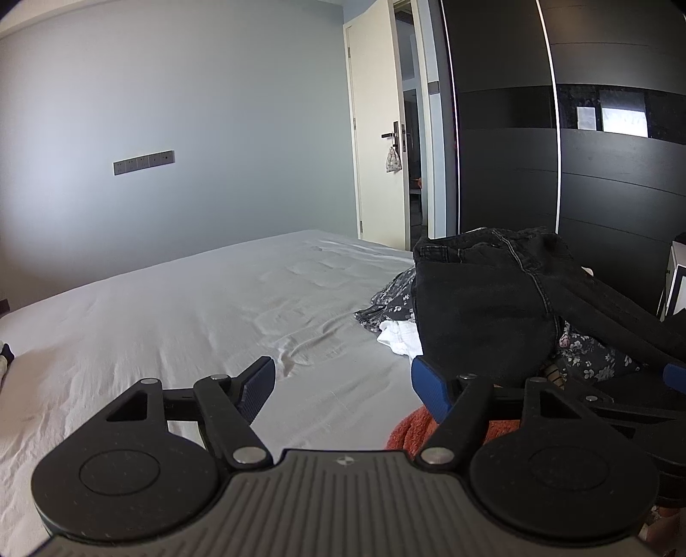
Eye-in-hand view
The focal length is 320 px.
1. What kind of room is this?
A bedroom
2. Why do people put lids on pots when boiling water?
A lid traps heat, so the water boils faster.
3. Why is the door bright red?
The door isn't red; it is white.
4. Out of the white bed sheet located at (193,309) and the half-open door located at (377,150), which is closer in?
Closer: the white bed sheet
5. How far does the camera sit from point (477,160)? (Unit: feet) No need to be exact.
The depth is 5 feet.
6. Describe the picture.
A robot gripper faces a bed with a pale sheet and a pile of dark clothes, with an open door and a dark wardrobe behind.
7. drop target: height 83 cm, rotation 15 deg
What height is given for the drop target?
83 cm
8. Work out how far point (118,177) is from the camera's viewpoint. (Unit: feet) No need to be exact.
Close to 5 feet.
